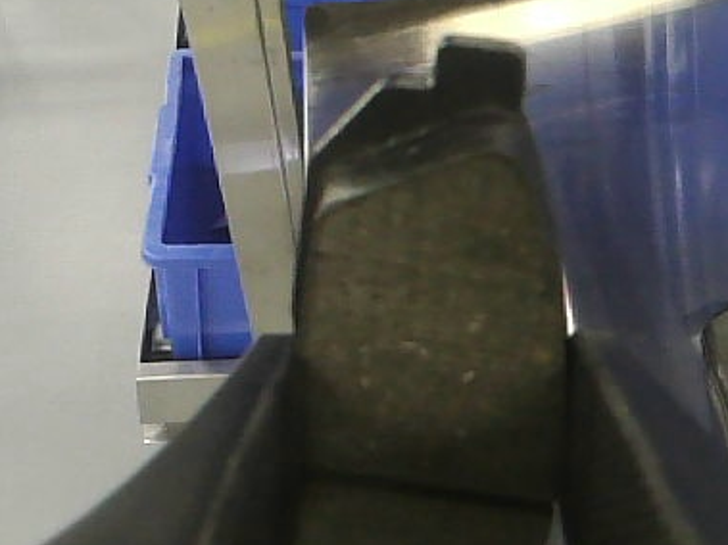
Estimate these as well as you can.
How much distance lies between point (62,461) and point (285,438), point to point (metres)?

About 1.320 metres.

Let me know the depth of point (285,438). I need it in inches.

About 4.2 inches.

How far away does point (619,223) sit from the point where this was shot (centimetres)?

About 46.0 centimetres.

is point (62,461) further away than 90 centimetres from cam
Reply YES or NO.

YES.

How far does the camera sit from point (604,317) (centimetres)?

About 42.0 centimetres.

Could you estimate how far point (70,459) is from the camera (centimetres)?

About 134.7 centimetres.

